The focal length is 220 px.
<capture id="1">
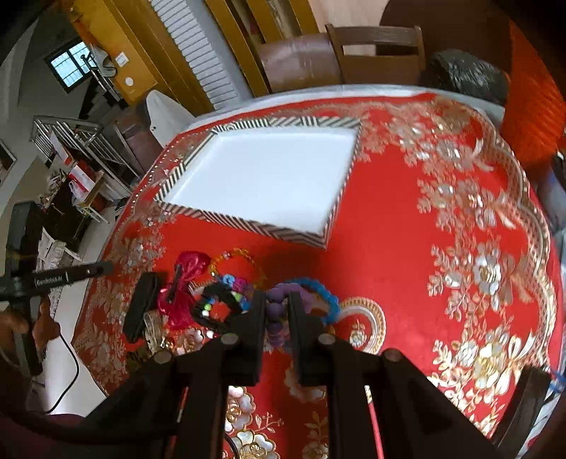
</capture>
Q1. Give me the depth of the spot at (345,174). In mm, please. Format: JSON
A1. {"result_mm": 283}

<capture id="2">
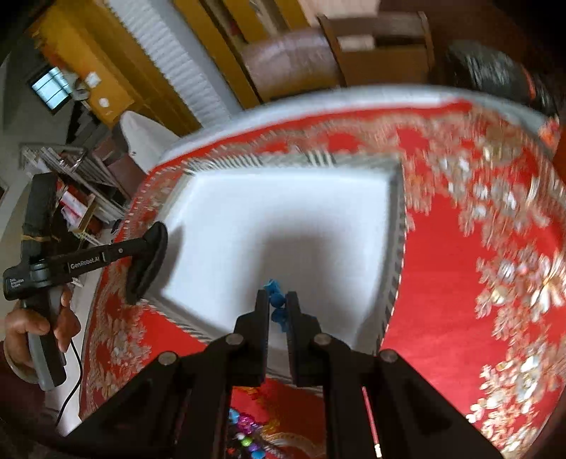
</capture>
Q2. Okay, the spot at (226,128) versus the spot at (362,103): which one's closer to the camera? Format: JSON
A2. {"result": "spot at (362,103)"}

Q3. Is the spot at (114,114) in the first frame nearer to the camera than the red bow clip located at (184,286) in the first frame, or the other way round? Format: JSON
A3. {"result": "red bow clip located at (184,286) in the first frame"}

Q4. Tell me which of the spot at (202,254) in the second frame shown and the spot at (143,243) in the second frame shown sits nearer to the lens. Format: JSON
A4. {"result": "spot at (143,243) in the second frame shown"}

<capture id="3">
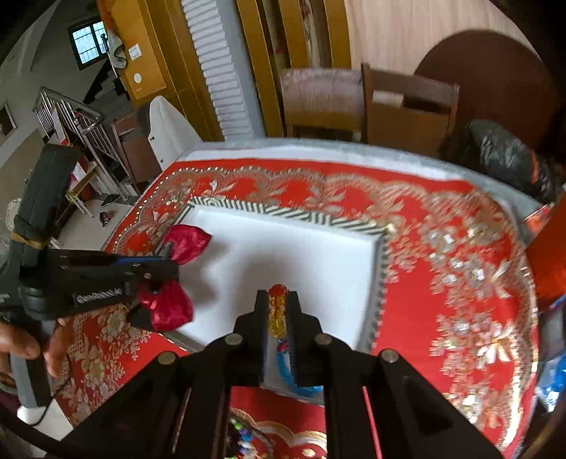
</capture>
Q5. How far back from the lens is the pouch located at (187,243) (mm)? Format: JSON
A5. {"result_mm": 199}

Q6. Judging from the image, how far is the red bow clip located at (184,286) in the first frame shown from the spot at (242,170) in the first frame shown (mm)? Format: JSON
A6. {"result_mm": 218}

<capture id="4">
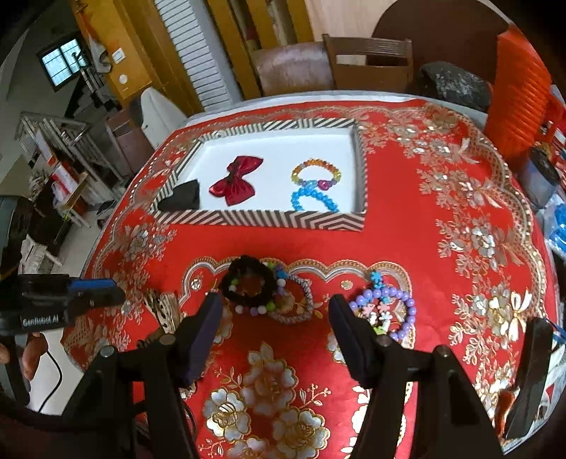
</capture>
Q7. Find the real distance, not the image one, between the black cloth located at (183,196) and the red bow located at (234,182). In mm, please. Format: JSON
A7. {"result_mm": 83}

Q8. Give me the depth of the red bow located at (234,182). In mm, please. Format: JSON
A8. {"result_mm": 328}

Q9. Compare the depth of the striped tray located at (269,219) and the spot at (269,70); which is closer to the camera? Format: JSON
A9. {"result": "striped tray located at (269,219)"}

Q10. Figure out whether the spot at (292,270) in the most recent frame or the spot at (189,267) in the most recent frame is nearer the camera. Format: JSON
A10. {"result": "spot at (292,270) in the most recent frame"}

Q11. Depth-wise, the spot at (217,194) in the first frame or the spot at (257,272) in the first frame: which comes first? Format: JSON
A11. {"result": "spot at (257,272) in the first frame"}

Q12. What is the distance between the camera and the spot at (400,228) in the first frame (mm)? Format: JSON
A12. {"result_mm": 219}

